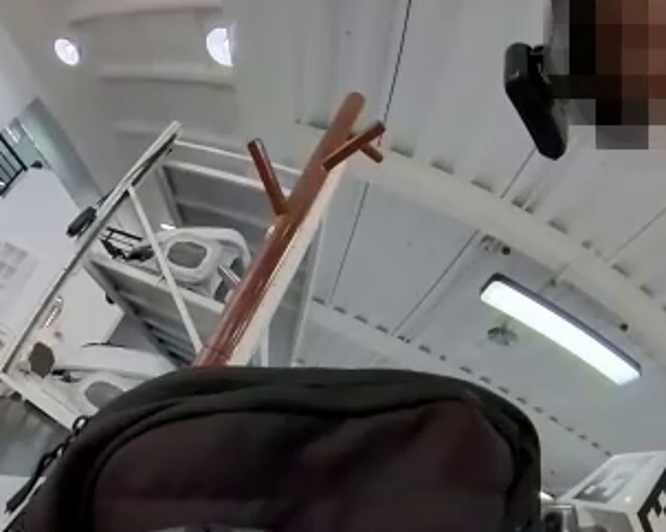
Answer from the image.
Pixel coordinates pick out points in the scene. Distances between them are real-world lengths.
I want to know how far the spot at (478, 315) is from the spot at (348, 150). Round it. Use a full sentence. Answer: The vector from the spot at (478, 315) to the spot at (348, 150) has a length of 272 cm.
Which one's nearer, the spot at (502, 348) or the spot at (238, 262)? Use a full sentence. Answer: Looking at the spot at (502, 348) and the spot at (238, 262), the camera sits closer to the spot at (238, 262).
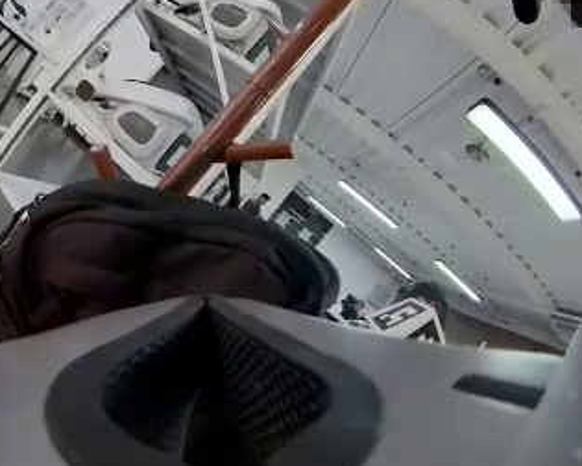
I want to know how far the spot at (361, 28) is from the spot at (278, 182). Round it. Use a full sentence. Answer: The vector from the spot at (361, 28) to the spot at (278, 182) has a length of 355 cm.
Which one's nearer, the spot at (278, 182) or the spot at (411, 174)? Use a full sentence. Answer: Looking at the spot at (278, 182) and the spot at (411, 174), the camera sits closer to the spot at (411, 174).
